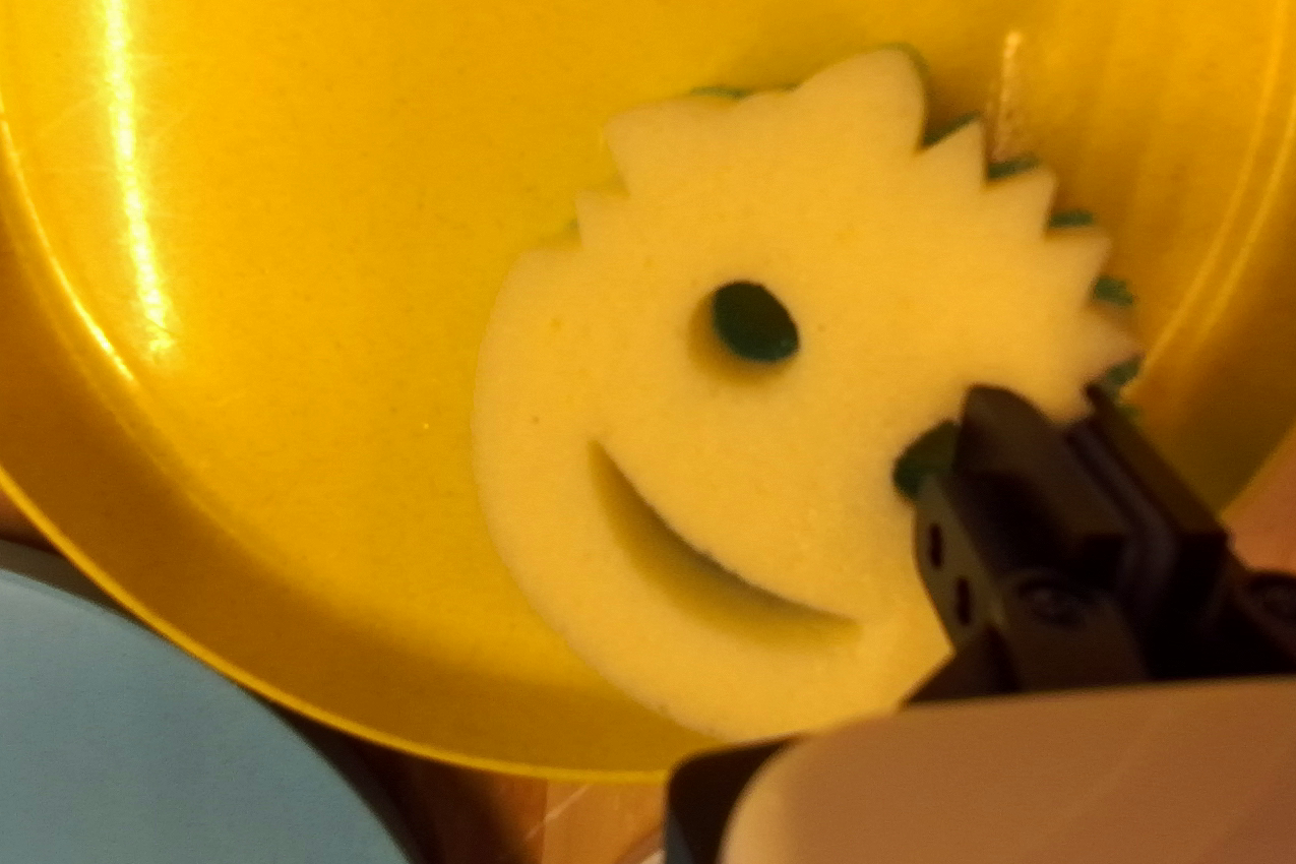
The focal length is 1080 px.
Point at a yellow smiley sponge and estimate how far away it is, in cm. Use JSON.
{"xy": [812, 279], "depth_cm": 14.9}
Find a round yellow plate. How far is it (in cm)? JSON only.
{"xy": [209, 157], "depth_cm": 19.0}
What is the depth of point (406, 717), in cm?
21.6
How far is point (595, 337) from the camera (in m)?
0.159
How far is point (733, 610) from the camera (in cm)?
17.2
